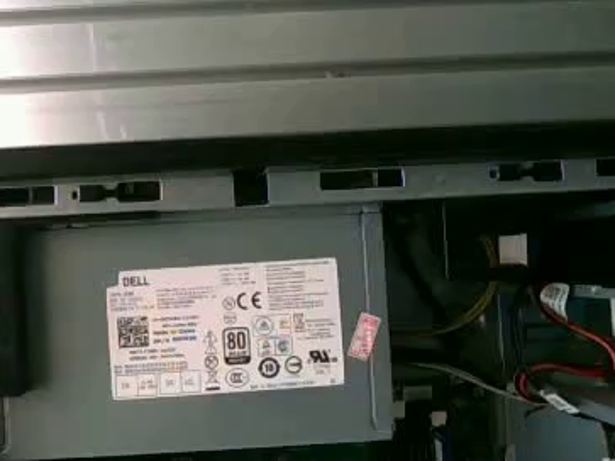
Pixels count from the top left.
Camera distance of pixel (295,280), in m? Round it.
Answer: Roughly 0.23m from the viewpoint.
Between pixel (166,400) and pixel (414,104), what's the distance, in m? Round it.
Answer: Straight line: 0.25m.
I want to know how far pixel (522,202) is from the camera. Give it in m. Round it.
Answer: The camera is 0.24m from pixel (522,202).
